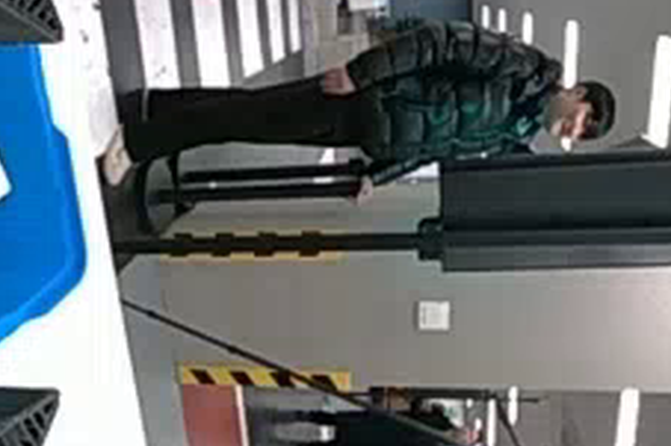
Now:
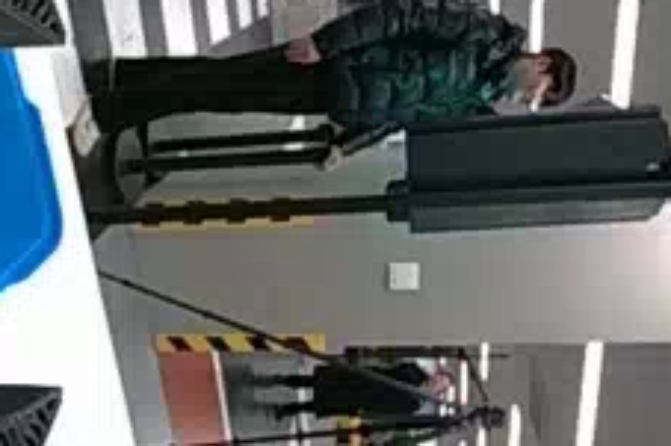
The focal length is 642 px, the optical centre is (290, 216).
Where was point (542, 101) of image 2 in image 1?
[581, 133]
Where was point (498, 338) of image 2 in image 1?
[528, 384]
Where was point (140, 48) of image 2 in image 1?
[174, 80]
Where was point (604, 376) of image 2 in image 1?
[640, 427]
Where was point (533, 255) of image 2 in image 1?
[568, 298]
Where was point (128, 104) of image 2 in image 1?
[160, 134]
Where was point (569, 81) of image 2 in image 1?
[607, 120]
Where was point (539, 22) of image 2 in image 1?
[573, 62]
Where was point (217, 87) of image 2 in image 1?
[249, 116]
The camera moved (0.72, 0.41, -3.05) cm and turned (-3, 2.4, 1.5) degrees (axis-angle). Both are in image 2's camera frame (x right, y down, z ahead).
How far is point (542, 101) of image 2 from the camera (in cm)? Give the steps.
In image 1: (581, 133)
Lens distortion: small
Without the rotation = (581, 133) rotated by (3, -2.4, -1.5) degrees = (549, 93)
Disparity in y = 93 - 101 = -8 px, too small to triangulate
Depth by eye ≈ 238.3 cm
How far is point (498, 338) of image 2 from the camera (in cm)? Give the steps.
In image 1: (528, 384)
Lens distortion: small
Without the rotation = (528, 384) rotated by (3, -2.4, -1.5) degrees = (499, 341)
Disparity in y = 341 - 338 = 3 px, too small to triangulate
Depth by eye ≈ 278.0 cm
